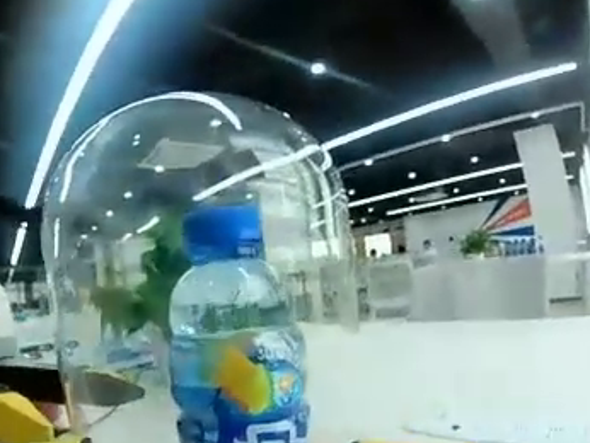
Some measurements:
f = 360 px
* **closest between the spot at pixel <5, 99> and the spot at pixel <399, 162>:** the spot at pixel <5, 99>
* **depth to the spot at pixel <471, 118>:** 4.06 m
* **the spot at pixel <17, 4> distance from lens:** 1.58 m
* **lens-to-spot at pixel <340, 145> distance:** 4.51 m
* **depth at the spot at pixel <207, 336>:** 0.15 m
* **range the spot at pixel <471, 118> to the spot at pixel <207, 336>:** 4.74 m
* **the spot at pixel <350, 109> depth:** 3.84 m
